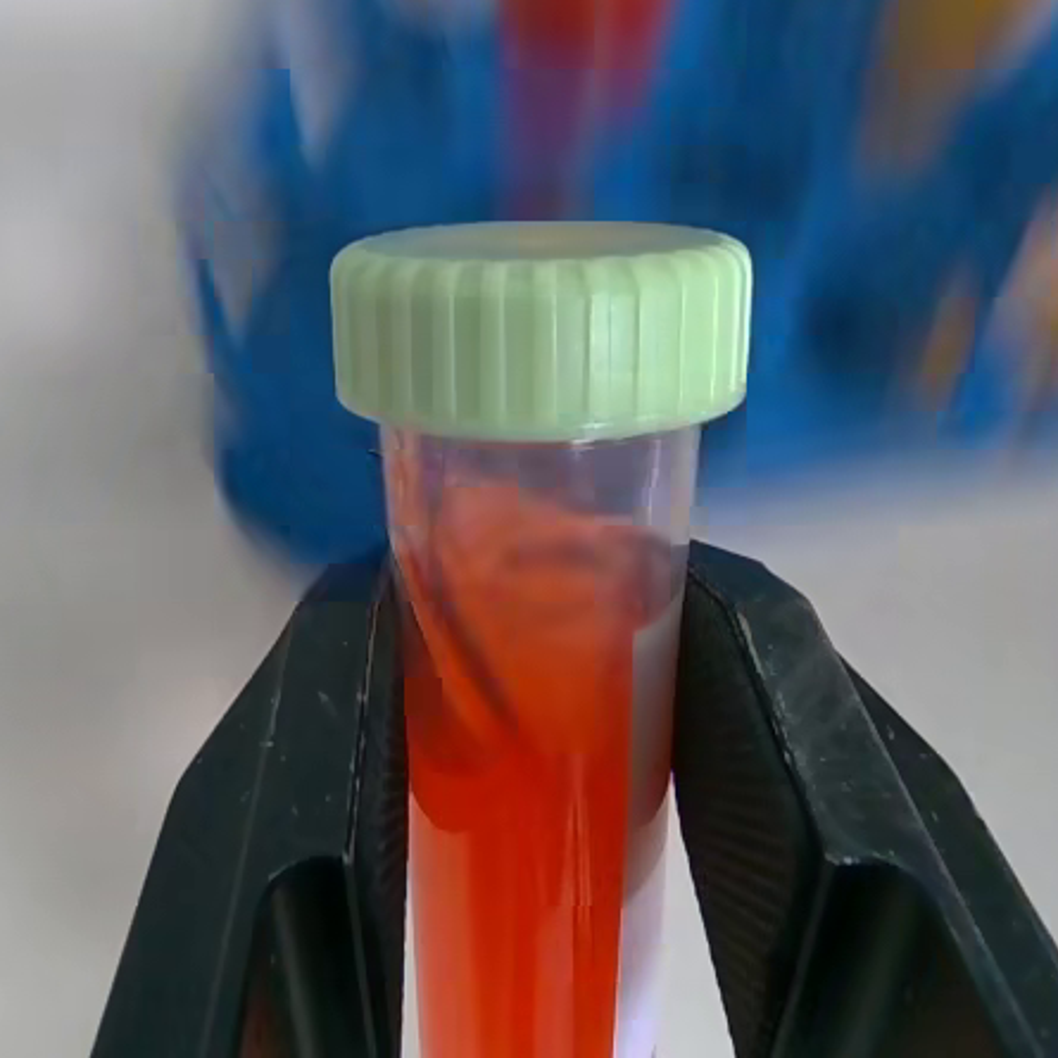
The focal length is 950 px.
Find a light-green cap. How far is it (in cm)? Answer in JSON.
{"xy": [498, 331], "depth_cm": 6.7}
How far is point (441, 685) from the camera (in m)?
0.08
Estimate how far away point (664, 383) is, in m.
0.07
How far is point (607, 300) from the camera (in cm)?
6.7
